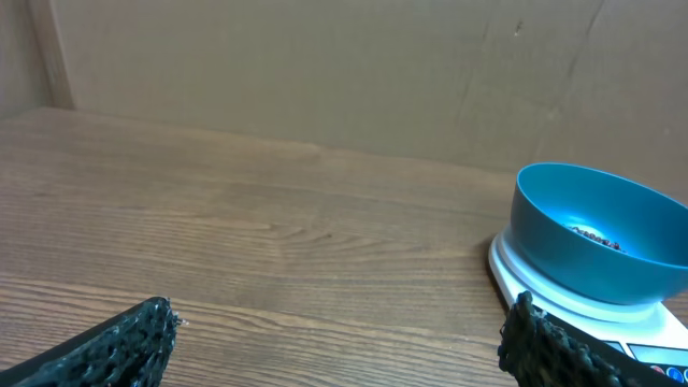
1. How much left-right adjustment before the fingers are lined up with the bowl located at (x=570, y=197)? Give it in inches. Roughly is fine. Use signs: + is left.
-10
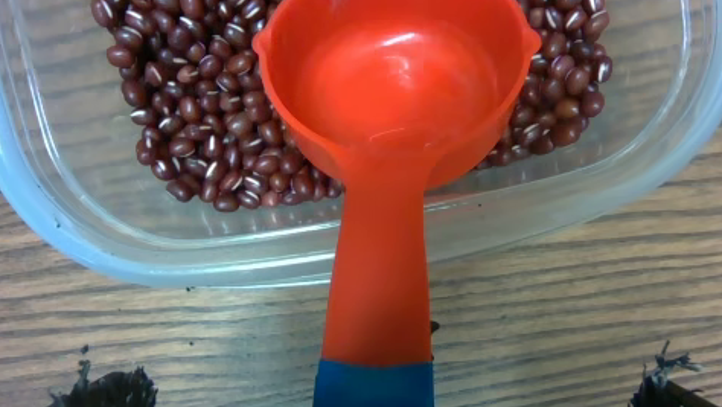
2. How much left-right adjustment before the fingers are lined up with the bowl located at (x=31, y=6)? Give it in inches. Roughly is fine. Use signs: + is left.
5
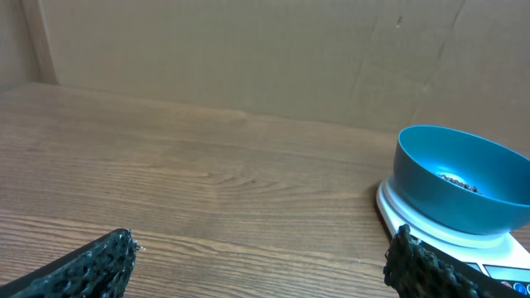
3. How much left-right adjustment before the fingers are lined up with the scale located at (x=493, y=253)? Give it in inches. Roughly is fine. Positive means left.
-10
